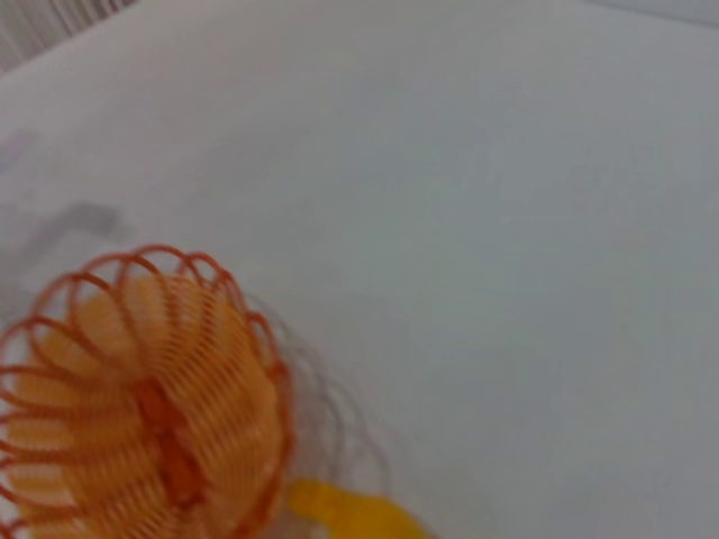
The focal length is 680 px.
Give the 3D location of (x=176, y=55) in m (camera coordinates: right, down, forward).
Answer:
(-0.173, -0.197, 0.625)

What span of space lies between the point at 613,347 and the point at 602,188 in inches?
4.01

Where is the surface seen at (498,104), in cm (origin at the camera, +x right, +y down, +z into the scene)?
(8.2, -10.4, 42.7)

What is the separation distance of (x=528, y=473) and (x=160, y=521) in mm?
144

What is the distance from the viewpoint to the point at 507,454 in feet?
0.849

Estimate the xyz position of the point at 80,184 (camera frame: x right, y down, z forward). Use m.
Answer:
(-0.209, -0.063, 0.502)

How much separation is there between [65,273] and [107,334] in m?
0.105

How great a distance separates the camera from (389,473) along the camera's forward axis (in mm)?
267

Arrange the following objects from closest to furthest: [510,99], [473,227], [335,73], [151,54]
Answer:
[473,227] < [510,99] < [335,73] < [151,54]

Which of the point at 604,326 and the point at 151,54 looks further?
the point at 151,54

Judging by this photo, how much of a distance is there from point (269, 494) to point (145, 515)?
70 mm

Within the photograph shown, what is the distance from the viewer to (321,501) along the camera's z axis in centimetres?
26.3

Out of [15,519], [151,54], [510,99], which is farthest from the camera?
[151,54]

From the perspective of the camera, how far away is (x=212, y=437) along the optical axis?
294 millimetres

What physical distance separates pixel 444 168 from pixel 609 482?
0.683ft

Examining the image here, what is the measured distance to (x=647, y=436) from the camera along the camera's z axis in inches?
9.81

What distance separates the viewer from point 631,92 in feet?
1.306

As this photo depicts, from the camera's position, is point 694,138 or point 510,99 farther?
point 510,99

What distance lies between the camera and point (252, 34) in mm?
612

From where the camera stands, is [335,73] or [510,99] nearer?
[510,99]

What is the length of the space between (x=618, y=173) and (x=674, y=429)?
0.151m

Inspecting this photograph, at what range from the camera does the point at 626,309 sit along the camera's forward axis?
0.954 ft

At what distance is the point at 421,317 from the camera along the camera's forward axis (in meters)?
0.320
